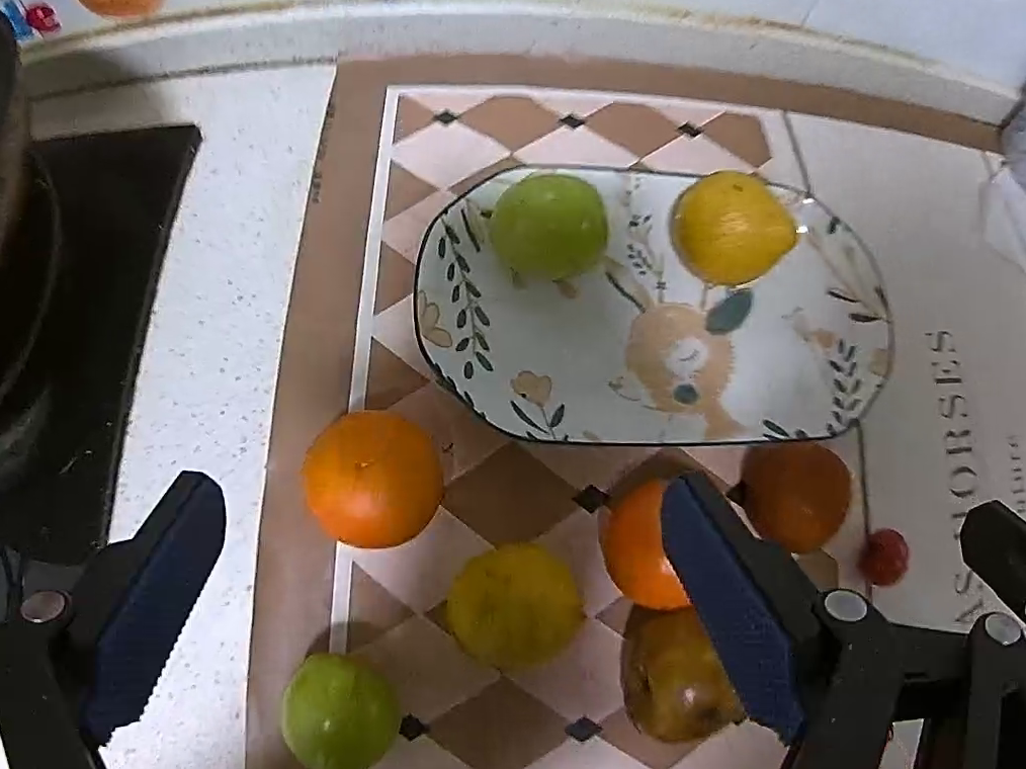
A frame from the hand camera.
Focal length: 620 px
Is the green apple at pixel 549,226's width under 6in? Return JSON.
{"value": true}

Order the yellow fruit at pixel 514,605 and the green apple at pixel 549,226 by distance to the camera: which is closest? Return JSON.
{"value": "yellow fruit"}

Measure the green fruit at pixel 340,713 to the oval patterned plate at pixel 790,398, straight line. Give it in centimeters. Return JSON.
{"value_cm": 27}

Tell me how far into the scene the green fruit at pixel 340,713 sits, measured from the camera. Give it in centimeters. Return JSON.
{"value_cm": 22}

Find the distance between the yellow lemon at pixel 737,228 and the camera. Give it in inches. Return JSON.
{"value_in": 11}

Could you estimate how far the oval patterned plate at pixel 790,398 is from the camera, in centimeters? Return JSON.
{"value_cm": 30}

